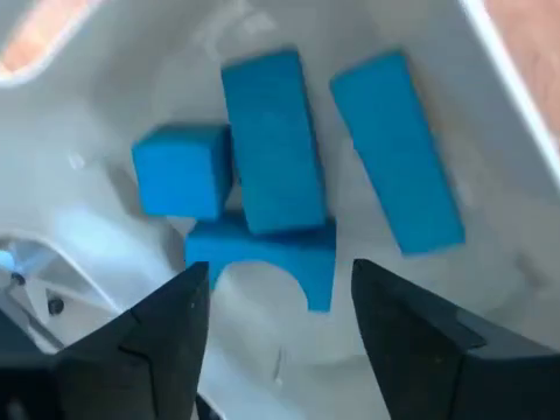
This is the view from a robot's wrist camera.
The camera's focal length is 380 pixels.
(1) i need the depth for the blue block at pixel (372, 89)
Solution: 12.3 centimeters, roughly.
